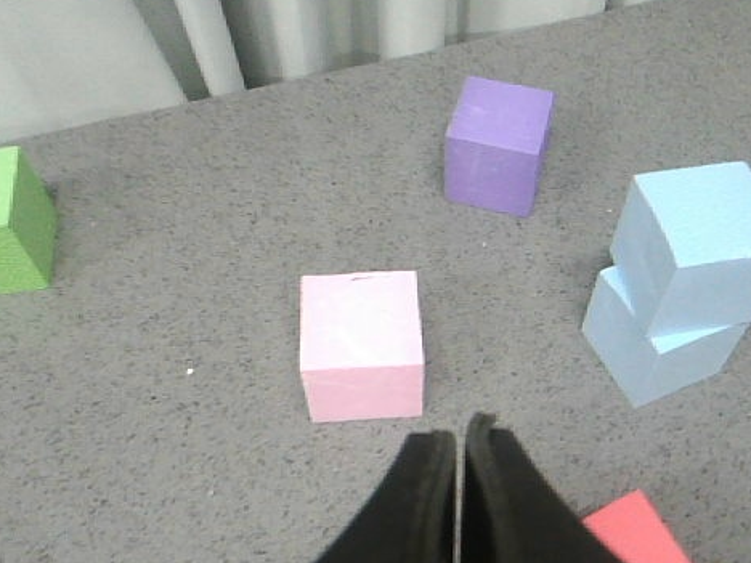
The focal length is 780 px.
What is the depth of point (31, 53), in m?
0.51
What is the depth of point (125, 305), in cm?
47.9
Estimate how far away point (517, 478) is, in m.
0.10
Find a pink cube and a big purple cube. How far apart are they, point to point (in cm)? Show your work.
Pink cube: at (363, 358), depth ≈ 39.5 cm
Big purple cube: at (498, 127), depth ≈ 49.4 cm
Difference in the image plane ≈ 15.6 cm
Depth difference = 49.4 - 39.5 = 9.9 cm
Straight-line distance = √(difference in the image plane² + depth difference²) = √(15.6² + 9.9²) = 18.5 cm
